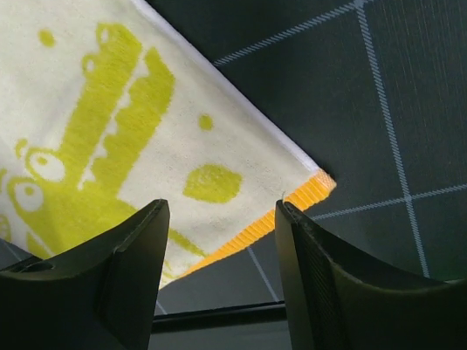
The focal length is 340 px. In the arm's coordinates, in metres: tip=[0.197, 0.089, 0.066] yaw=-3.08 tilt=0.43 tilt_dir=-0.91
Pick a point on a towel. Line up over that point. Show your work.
Towel: at (86, 113)
Where the gripper would land: (246, 151)
Offset right in the picture ≈ -0.098 m
Offset up in the picture ≈ 0.015 m
Picture right, in the arm's axes = (cos(yaw), sin(yaw)) = (cos(-3.08), sin(-3.08)) = (-0.998, -0.062)
Picture up, in the arm's axes = (-sin(yaw), cos(yaw)) = (0.062, -0.998)
Move = offset right × picture right + offset up × picture up = -0.098 × (-0.998, -0.062) + 0.015 × (0.062, -0.998) = (0.099, -0.009) m
Goal = tip + move = (0.197, 0.089) + (0.099, -0.009) = (0.296, 0.080) m
Length of the move = √(0.099² + (-0.009)²) = 0.099 m
Lined up before the move (within 0.02 m)? 0.099 ≥ 0.02, so no
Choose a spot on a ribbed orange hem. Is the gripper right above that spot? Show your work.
Ribbed orange hem: at (315, 190)
Where the gripper would land: (246, 151)
Offset right in the picture ≈ 0.042 m
Offset up in the picture ≈ -0.020 m
Picture right, in the arm's axes = (cos(yaw), sin(yaw)) = (cos(-3.08), sin(-3.08)) = (-0.998, -0.062)
Picture up, in the arm's axes = (-sin(yaw), cos(yaw)) = (0.062, -0.998)
Move = offset right × picture right + offset up × picture up = 0.042 × (-0.998, -0.062) + (-0.020) × (0.062, -0.998) = (-0.043, 0.017) m
Goal = tip + move = (0.197, 0.089) + (-0.043, 0.017) = (0.154, 0.106) m
Length of the move = √((-0.043)² + 0.017²) = 0.046 m
Lined up (within 0.02 m)? 0.046 ≥ 0.02, so no
